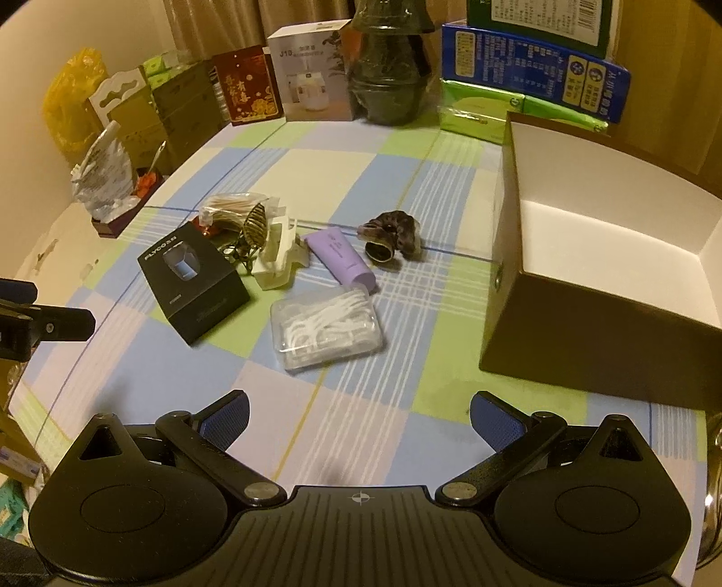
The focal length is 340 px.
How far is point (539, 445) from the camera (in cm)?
7.1
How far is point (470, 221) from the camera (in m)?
0.357
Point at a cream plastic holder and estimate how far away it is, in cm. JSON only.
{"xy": [275, 258], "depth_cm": 31.9}
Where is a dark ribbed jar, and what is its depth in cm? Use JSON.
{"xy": [391, 68], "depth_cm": 41.1}
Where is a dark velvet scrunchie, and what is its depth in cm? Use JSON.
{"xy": [391, 239], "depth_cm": 30.8}
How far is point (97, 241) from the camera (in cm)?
92.3
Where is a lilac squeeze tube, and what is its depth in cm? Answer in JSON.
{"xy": [341, 260], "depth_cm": 30.8}
